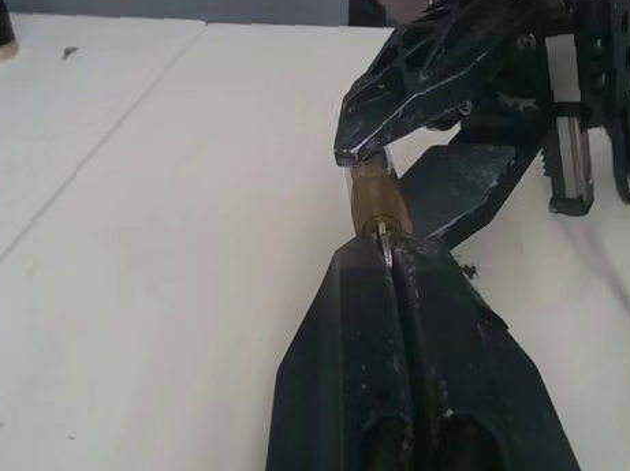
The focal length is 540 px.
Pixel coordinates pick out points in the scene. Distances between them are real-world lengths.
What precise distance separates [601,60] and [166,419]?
21.2cm

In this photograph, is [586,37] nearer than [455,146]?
Yes

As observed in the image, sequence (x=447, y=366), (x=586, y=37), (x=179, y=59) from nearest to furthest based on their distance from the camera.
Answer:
(x=447, y=366) < (x=586, y=37) < (x=179, y=59)

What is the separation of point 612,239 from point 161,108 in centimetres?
34.8

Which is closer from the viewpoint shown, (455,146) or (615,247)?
(455,146)

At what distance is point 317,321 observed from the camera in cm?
7.2

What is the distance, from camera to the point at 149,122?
1.404 feet

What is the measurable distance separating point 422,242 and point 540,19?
0.083 m

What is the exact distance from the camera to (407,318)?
69mm

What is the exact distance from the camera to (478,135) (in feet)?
0.523

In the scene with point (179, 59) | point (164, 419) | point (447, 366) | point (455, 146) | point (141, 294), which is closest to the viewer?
point (447, 366)

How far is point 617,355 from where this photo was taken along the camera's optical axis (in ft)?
0.825

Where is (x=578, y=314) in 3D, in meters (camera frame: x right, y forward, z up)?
(0.134, 0.270, -0.040)

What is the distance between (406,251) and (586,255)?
25.9 centimetres

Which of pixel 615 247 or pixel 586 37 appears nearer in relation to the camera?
pixel 586 37

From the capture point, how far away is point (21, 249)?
319 millimetres

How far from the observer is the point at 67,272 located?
30.4 cm

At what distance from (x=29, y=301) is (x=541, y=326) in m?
0.264

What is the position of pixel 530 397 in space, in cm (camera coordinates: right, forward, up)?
(2.5, 6.2, -1.9)

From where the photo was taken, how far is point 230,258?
30.7 centimetres

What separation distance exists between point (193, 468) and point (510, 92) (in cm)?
18.3

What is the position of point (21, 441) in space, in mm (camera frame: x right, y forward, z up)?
(-122, 232, -86)

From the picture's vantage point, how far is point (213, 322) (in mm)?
274
